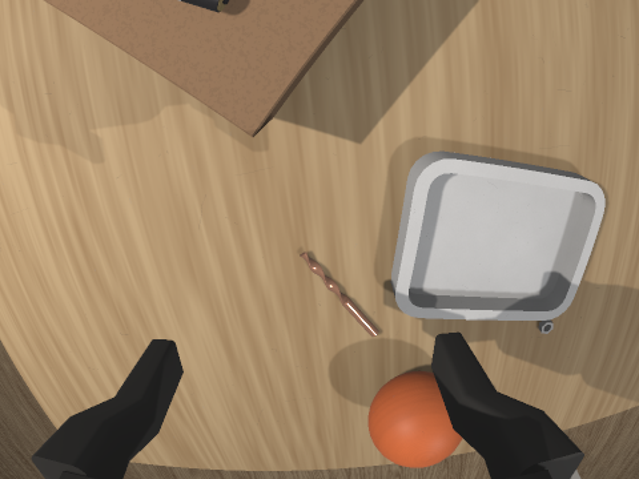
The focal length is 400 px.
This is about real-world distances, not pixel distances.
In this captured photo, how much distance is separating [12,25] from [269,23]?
0.606 ft

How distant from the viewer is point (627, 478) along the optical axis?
5.448 feet

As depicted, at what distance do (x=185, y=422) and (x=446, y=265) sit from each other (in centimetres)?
24.3

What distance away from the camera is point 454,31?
0.571ft

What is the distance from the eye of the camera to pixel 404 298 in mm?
218

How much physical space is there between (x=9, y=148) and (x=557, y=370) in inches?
17.04

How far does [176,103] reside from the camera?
0.19 metres

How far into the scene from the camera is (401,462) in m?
0.22

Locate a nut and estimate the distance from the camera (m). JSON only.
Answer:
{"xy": [547, 326], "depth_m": 0.248}

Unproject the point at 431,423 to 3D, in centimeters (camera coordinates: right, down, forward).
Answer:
(6.6, 10.8, 20.9)

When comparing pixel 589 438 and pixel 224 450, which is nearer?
pixel 224 450

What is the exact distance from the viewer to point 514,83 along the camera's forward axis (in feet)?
0.60

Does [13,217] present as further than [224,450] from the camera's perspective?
No

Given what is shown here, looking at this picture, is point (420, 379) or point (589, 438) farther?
point (589, 438)

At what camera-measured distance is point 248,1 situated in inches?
4.73

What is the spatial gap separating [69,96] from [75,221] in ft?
0.26

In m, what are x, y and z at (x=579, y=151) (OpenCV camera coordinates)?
(0.155, -0.053, 0.197)

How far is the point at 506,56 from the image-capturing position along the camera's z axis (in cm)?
17.8

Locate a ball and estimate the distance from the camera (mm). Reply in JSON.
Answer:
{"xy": [412, 421], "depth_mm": 212}

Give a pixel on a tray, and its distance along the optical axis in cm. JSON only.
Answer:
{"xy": [493, 238], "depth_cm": 21.8}
